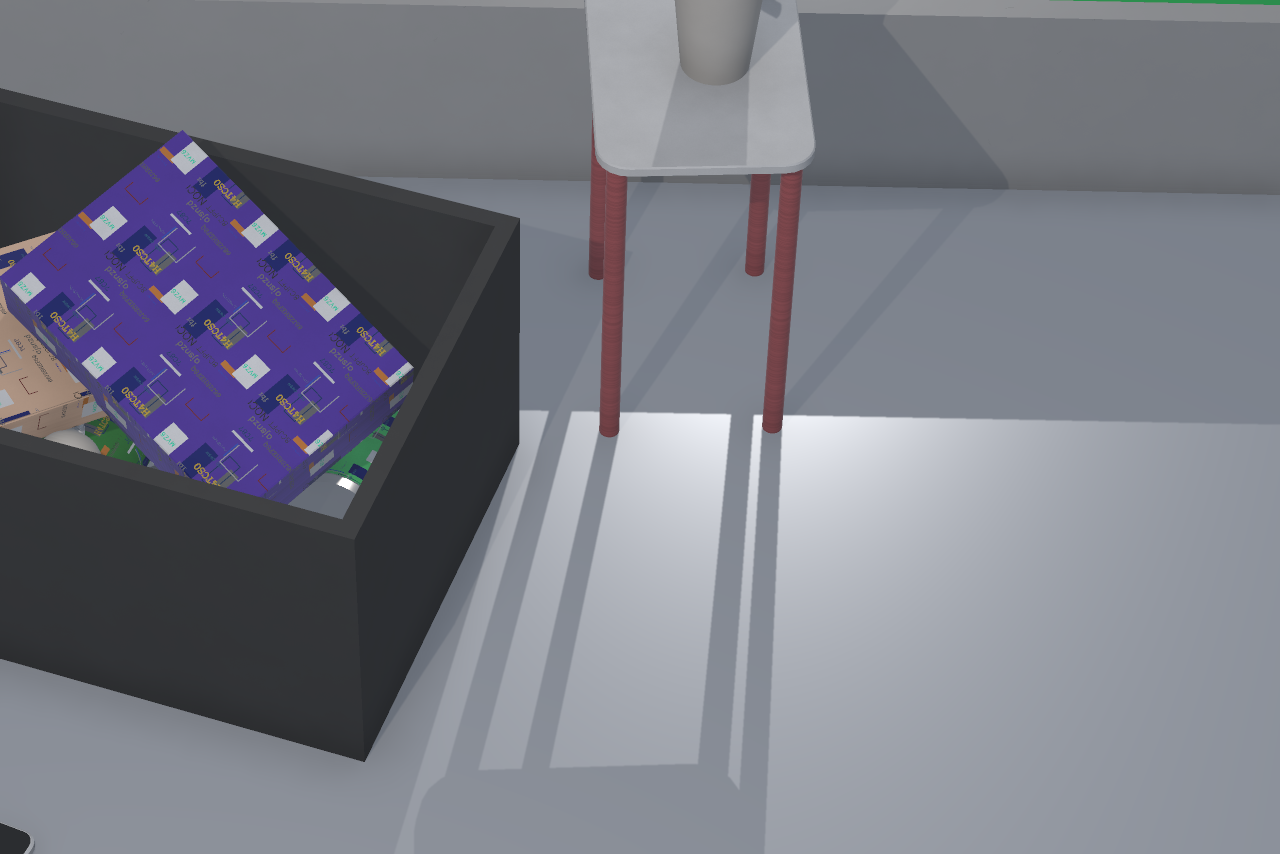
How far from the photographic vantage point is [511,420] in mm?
2520

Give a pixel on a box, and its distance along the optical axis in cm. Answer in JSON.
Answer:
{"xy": [207, 330], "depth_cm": 230.7}

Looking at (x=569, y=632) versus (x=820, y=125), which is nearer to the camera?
(x=569, y=632)

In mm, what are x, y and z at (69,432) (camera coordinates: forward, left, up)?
(2332, 367, -4)

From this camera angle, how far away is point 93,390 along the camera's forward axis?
232.3 cm

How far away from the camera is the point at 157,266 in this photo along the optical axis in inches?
91.30

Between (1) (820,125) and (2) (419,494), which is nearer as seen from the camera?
(2) (419,494)

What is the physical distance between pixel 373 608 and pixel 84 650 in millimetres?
218

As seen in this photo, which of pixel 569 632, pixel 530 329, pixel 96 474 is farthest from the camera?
pixel 530 329

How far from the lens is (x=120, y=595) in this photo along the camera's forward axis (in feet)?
7.62

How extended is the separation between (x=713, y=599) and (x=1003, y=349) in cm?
32.4

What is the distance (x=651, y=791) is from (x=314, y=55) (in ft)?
2.11

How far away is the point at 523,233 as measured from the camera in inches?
106.55

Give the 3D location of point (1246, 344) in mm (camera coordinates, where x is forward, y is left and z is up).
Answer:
(2647, -442, 60)

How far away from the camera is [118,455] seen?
2407mm

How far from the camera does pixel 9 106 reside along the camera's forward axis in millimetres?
2464

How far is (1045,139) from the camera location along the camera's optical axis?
2.72 meters

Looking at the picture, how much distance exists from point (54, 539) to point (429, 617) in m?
0.27
